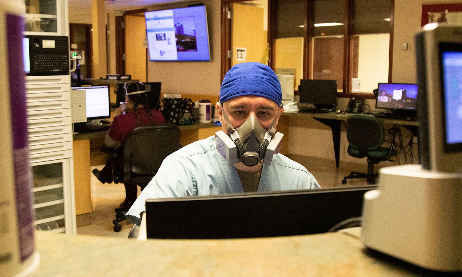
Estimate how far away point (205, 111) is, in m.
5.508
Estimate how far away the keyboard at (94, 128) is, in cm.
459.0
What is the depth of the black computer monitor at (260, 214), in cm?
77.7
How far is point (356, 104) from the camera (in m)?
6.898
